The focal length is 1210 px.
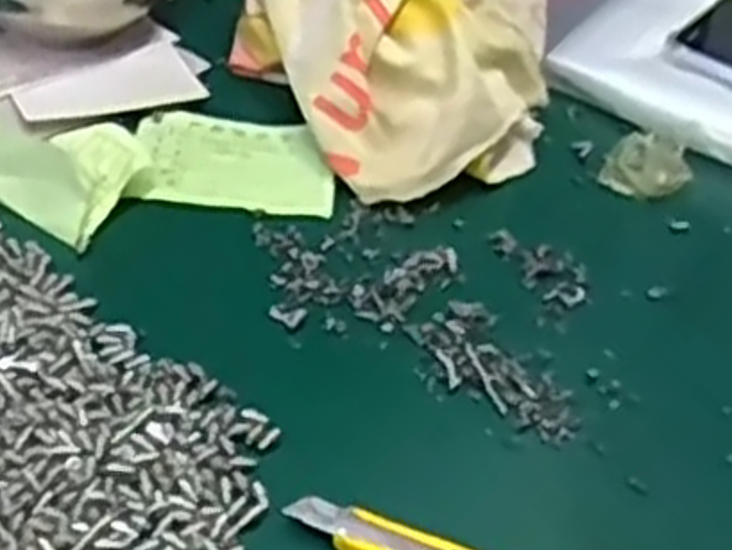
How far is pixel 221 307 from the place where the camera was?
0.480m

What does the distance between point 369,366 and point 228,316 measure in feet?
0.197

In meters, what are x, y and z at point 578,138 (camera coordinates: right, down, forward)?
(0.100, -0.064, 0.596)

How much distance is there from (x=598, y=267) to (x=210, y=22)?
26.5 centimetres

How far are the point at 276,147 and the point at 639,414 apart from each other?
0.675ft

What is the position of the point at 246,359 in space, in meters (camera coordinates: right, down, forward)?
(-0.046, 0.032, 0.460)

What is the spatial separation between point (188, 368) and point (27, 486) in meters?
0.080

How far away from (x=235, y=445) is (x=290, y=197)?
0.147m

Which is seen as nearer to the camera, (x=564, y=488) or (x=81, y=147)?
(x=564, y=488)

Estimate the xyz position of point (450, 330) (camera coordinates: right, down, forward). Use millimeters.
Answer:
(32, 22, 481)

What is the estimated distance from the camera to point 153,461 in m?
0.410

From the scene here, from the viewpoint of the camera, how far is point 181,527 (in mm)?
393

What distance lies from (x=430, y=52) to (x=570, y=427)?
18.7 centimetres

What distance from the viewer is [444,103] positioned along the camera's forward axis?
0.545 metres

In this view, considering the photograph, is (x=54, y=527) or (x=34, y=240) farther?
(x=34, y=240)

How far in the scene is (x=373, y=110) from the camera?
55.1cm

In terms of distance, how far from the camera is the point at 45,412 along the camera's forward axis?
41.6 cm

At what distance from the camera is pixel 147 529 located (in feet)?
1.283

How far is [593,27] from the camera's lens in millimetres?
703

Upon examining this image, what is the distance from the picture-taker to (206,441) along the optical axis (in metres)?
0.422

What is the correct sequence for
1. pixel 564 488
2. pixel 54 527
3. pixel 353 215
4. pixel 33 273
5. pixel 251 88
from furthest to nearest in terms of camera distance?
1. pixel 251 88
2. pixel 353 215
3. pixel 33 273
4. pixel 564 488
5. pixel 54 527

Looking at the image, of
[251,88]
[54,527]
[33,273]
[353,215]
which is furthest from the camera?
[251,88]

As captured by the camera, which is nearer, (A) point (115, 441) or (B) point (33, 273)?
(A) point (115, 441)
